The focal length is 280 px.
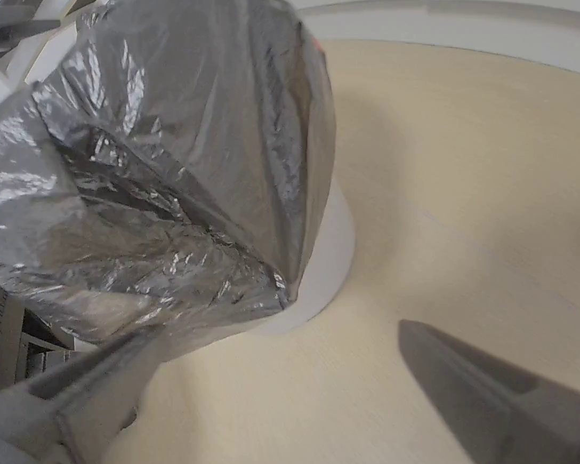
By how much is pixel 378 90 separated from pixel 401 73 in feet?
0.144

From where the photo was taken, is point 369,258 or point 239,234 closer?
point 239,234

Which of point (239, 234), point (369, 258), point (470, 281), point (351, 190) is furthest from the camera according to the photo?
point (351, 190)

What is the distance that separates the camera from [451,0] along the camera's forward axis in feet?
0.805

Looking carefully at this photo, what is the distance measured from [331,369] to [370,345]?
3.7 centimetres

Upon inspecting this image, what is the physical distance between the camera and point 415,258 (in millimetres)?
228

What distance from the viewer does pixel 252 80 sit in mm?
76

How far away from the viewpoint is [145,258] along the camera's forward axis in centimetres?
7.5

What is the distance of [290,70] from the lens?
83 millimetres

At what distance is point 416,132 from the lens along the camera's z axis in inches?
11.31

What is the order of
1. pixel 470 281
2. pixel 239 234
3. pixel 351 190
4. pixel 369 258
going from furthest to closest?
pixel 351 190 → pixel 369 258 → pixel 470 281 → pixel 239 234

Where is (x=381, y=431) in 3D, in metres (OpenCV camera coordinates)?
(0.066, 0.144, 0.175)

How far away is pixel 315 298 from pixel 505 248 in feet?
0.522

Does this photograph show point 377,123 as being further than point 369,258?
Yes

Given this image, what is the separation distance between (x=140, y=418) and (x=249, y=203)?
0.340 metres

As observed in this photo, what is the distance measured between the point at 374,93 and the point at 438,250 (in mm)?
248

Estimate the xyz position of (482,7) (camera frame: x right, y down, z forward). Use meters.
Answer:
(0.238, -0.256, 0.223)

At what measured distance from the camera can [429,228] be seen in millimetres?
233

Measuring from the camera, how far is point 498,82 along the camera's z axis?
0.822ft

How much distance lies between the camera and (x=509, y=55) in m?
0.251

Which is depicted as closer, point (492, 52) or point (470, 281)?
point (470, 281)

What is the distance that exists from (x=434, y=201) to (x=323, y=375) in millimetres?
181

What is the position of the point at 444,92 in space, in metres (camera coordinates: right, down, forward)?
(0.195, -0.166, 0.289)
